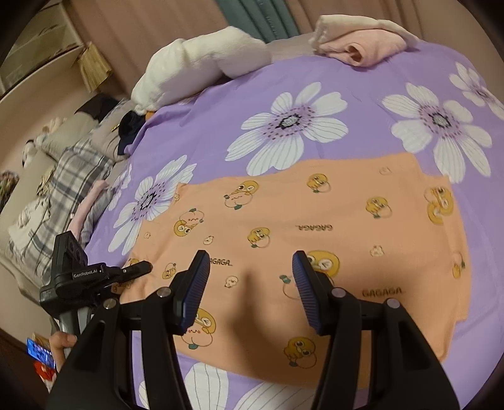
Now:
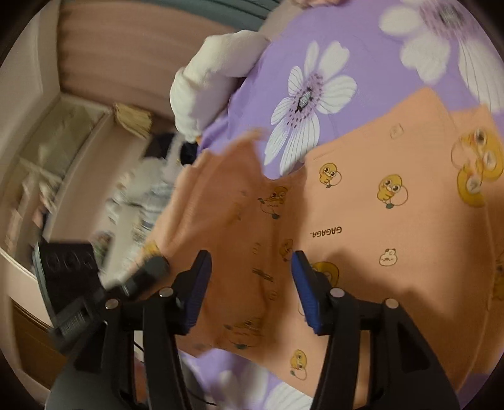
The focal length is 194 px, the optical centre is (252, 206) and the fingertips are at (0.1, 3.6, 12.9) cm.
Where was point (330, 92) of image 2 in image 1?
[319, 125]
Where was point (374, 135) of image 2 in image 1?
[365, 168]
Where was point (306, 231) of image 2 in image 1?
[291, 224]
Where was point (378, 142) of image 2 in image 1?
[368, 173]
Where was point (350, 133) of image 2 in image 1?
[343, 160]
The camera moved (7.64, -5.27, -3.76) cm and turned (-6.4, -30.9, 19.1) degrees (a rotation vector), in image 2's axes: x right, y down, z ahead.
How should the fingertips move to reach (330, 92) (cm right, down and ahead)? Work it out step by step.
Match in image 1: (319, 125)
Lens distortion: too large to triangulate
Depth ≈ 22.6 cm
Right of the camera ≈ 11.1 cm
Down from the camera ≈ -16.3 cm
From the fingertips = (right, down, depth) - fingertips = (11.1, -16.3, 22.6) - (0.1, 3.6, 12.9) = (11.0, -19.9, 9.7) cm
Between the fingers? no
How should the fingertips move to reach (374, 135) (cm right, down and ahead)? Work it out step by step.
Match in image 1: (365, 168)
Lens distortion: large, but it has little effect on this depth
Without the rotation = (365, 168) rotated by (6.4, 30.9, -19.1) degrees = (567, 15)
Shift in x = 567 - 374 = 193 px
Pixels from centre = 567 - 252 = 315 px
Depth = (focal length * move right - pixels from centre * move ahead) / shift = (194 * 7.64 - 315 * (-3.76)) / 193 = (1482.16 - (-1184.4)) / 193 = 2666.56 / 193 = 13.8 cm
Right of the camera ≈ 10.7 cm
Down from the camera ≈ -6.2 cm
From the fingertips = (right, down, depth) - fingertips = (10.7, -6.2, 13.8) - (0.1, 3.6, 12.9) = (10.6, -9.8, 0.9) cm
Between the fingers? no
